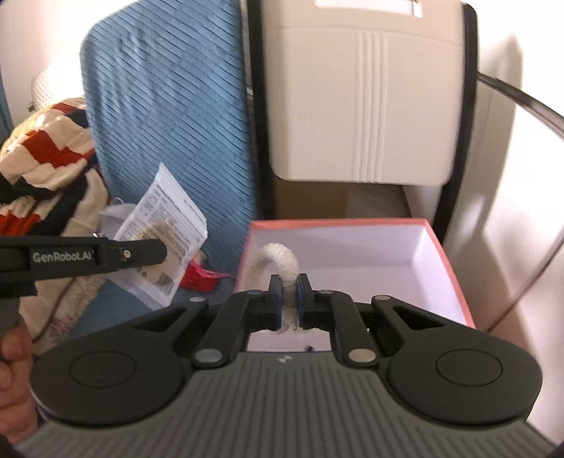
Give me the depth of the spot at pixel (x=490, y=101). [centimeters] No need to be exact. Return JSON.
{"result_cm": 40}

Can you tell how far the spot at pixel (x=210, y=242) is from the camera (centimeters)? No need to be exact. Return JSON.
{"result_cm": 53}

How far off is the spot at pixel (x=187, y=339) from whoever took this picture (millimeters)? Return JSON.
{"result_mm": 66}

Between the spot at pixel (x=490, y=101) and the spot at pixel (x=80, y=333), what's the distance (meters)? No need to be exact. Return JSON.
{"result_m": 0.99}

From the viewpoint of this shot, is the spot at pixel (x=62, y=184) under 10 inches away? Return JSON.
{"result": false}

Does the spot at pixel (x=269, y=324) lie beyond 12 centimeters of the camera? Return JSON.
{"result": false}

